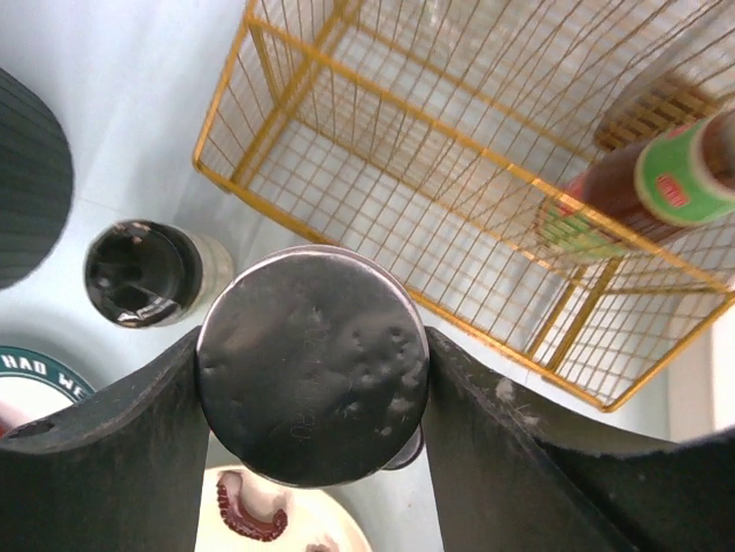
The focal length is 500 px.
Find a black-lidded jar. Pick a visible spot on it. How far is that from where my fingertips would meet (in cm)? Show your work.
Where the fingertips would meet: at (317, 335), depth ≈ 14.9 cm
Black-lidded jar: at (157, 267), depth ≈ 27.0 cm
Forward = object depth - fingertip depth = 27.0 - 14.9 = 12.1 cm
Right of the fingertips ≈ -8.7 cm
Down from the fingertips ≈ -2.3 cm
Straight-line distance = sqrt(forward^2 + right^2 + down^2) = sqrt(12.1^2 + (-8.7)^2 + (-2.3)^2) = 15.1 cm
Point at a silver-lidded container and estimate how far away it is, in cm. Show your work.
Location: (312, 351)
Opposite edges: (312, 245), (312, 487)
Span in the image = 487 - 245 = 242 px
Physical span ≈ 5.6 cm
Distance = focal length * physical span / span in the image = 500 * 5.6 / 242 = 11.6 cm
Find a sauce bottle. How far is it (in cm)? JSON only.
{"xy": [674, 181], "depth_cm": 19.2}
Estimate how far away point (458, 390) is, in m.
0.097
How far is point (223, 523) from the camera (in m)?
0.375
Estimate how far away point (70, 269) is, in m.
0.389
